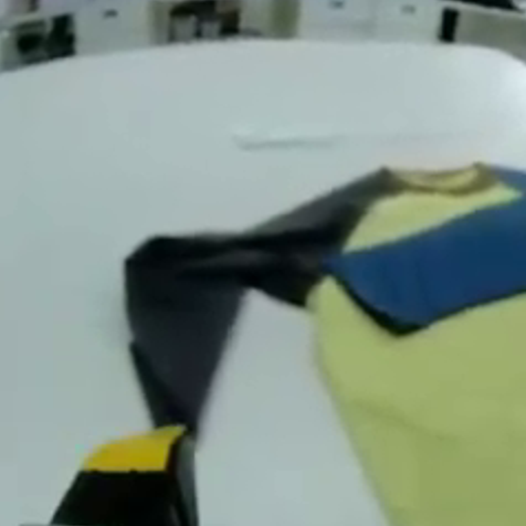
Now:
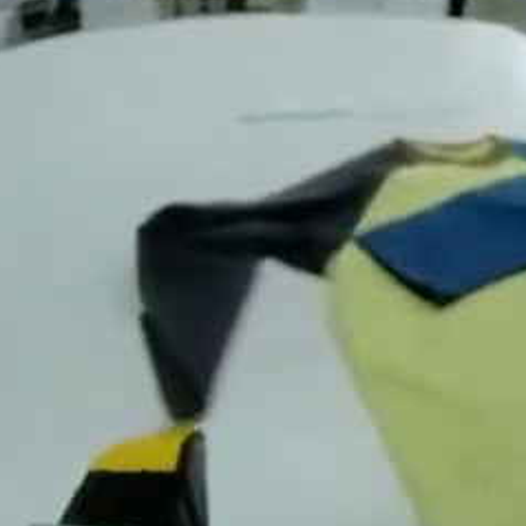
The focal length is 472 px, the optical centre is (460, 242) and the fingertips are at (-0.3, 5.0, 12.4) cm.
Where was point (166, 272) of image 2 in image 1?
[153, 302]
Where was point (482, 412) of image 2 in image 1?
[464, 439]
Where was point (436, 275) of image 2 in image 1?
[418, 304]
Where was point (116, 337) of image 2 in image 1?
[103, 361]
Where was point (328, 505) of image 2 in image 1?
out of view
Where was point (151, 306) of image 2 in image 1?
[139, 335]
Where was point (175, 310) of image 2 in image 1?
[163, 339]
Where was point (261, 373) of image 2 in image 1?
[247, 402]
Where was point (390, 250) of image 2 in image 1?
[370, 280]
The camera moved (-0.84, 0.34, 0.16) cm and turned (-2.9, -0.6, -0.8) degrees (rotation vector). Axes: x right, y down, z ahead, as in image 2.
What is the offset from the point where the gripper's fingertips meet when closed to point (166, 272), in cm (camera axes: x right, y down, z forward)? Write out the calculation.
In image 1: (153, 302)
Lens distortion: too large to triangulate
Depth ≈ 27.8 cm
Right of the camera ≈ -20.1 cm
Down from the camera ≈ 2.1 cm
Offset = (right, down, depth) - fingertips = (-20.1, 2.1, 27.8) - (-0.3, 5.0, 12.4) = (-19.8, -2.9, 15.4) cm
Between the fingers? no
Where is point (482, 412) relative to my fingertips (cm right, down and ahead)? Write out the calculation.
In image 1: (464, 439)
Lens distortion: significant, but it mostly cancels in the depth
Without the rotation = (464, 439) rotated by (2.9, 0.6, 0.8) degrees = (466, 412)
Shift in x = 466 - 482 = -16 px
Pixels from centre = 466 - 460 = 6 px
Depth = (focal length · move right - pixels from centre · move ahead) / shift = (472 · (-0.84) - 6 · 0.16) / (-16) = (-396.48 - 0.96) / (-16) = -397.44 / (-16) = 24.8 cm
Right of the camera ≈ 1.3 cm
Down from the camera ≈ 9.4 cm
Offset = (right, down, depth) - fingertips = (1.3, 9.4, 24.8) - (-0.3, 5.0, 12.4) = (1.6, 4.4, 12.4) cm
Between the fingers? no
